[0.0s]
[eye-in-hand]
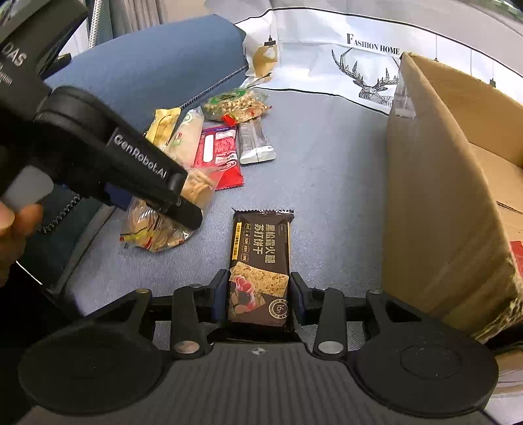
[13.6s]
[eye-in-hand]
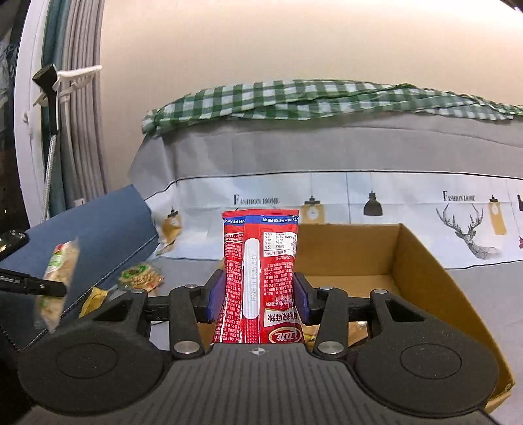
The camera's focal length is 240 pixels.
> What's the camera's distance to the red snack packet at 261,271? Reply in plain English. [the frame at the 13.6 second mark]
The red snack packet at 261,271 appears at a camera distance of 15.0 cm.
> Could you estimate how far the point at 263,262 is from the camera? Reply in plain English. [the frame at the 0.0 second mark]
Along the camera's viewing axis, the point at 263,262 is 14.8 cm out.
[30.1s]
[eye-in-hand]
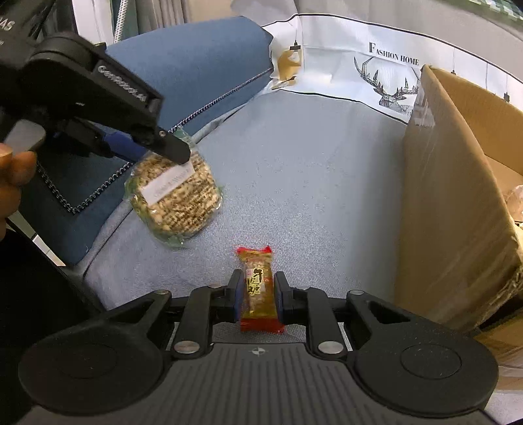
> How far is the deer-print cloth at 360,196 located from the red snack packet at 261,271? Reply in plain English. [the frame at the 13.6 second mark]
distance from the deer-print cloth at 360,196 to the red snack packet at 261,271 is roughly 54.5 cm
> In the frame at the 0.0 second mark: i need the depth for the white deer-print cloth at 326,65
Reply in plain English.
Relative to the camera, the white deer-print cloth at 326,65 sits at a depth of 45.9 cm.
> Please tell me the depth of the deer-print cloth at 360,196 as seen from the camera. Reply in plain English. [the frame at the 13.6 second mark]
The deer-print cloth at 360,196 has a depth from the camera of 61.4 cm.
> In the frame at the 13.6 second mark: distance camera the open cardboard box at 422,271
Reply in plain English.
Along the camera's viewing axis, the open cardboard box at 422,271 is 29.0 cm out.
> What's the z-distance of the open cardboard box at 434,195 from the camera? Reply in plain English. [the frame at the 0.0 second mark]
The z-distance from the camera to the open cardboard box at 434,195 is 10.4 cm.
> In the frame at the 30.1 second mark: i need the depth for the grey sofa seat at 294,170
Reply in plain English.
From the lens, the grey sofa seat at 294,170 is about 27.4 cm away.
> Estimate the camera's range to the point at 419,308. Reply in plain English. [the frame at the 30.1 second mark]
The estimated depth of the point at 419,308 from the camera is 11.9 cm.
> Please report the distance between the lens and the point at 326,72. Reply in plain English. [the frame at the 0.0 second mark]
The point at 326,72 is at a depth of 46.9 cm.
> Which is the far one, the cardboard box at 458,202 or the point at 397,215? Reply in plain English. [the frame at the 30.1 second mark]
In terms of distance to the camera, between the cardboard box at 458,202 and the point at 397,215 the larger belongs to the point at 397,215.
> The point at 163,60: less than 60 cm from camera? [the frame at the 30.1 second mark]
yes
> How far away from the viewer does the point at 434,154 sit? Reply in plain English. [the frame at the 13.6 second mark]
Relative to the camera, the point at 434,154 sits at a depth of 56.7 cm.
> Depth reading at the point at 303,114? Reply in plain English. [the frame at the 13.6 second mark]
The distance between the lens and the point at 303,114 is 61.3 cm.
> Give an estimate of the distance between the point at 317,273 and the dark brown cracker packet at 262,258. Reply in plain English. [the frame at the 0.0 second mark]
Measured in 3D, the distance from the point at 317,273 to the dark brown cracker packet at 262,258 is 5.8 cm.
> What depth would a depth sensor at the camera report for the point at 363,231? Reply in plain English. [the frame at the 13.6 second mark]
The point at 363,231 is at a depth of 38.9 cm.
